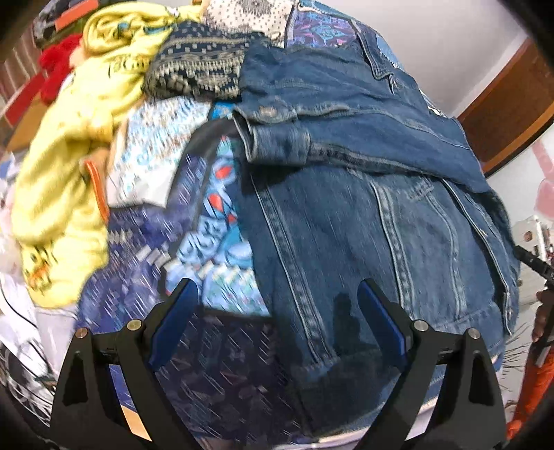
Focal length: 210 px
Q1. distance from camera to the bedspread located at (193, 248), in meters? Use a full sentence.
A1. The estimated depth of the bedspread located at (193, 248) from the camera is 0.168 m.

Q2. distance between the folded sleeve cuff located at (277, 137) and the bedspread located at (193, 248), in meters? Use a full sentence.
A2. distance from the folded sleeve cuff located at (277, 137) to the bedspread located at (193, 248) is roughly 0.112 m

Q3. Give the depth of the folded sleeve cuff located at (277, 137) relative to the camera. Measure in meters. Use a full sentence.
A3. Looking through the camera, the folded sleeve cuff located at (277, 137) is about 0.149 m away.

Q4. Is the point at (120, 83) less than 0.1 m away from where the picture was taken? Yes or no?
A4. No.

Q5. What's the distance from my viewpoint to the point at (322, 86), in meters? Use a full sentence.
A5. The camera sees the point at (322, 86) at a depth of 0.221 m.

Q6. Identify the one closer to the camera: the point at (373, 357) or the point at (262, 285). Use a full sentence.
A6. Looking at the point at (373, 357) and the point at (262, 285), what sits nearer the lens is the point at (373, 357).

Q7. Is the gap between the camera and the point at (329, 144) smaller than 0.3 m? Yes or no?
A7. Yes.

